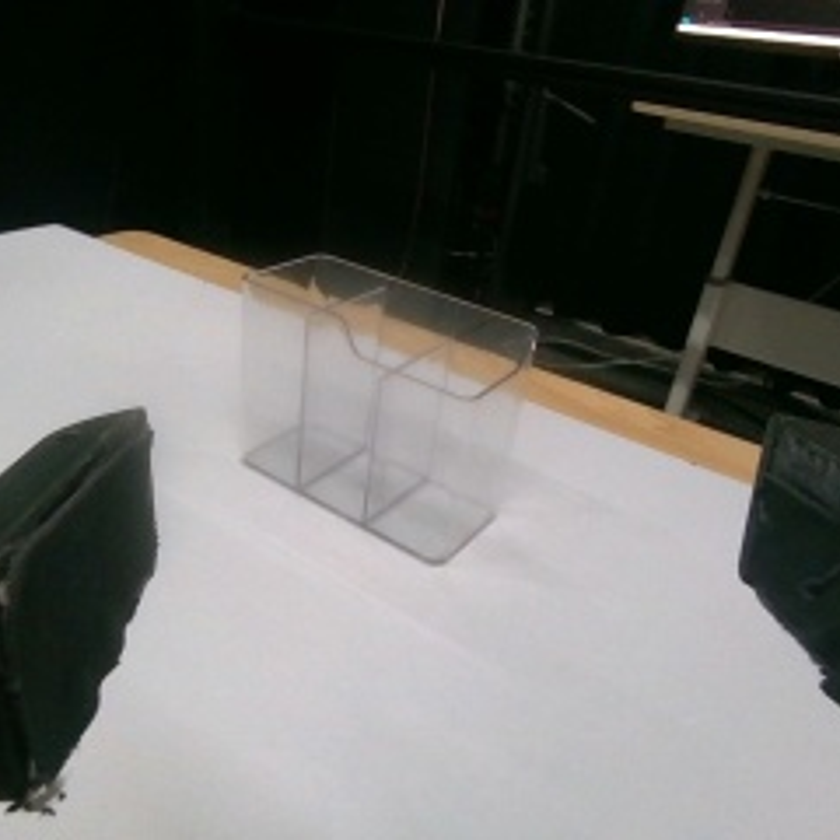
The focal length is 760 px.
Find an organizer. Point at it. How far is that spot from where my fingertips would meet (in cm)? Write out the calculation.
Where the fingertips would meet: at (433, 463), depth ≈ 11.2 cm
Organizer: at (334, 351), depth ≈ 33.1 cm
Forward = object depth - fingertip depth = 33.1 - 11.2 = 21.9 cm
Right of the fingertips ≈ -2.6 cm
Down from the fingertips ≈ -3.6 cm
Straight-line distance = √(forward² + right² + down²) = √(21.9² + (-2.6)² + (-3.6)²) = 22.3 cm
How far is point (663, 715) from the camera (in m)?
0.280
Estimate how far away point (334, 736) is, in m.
0.259
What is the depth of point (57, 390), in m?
0.443
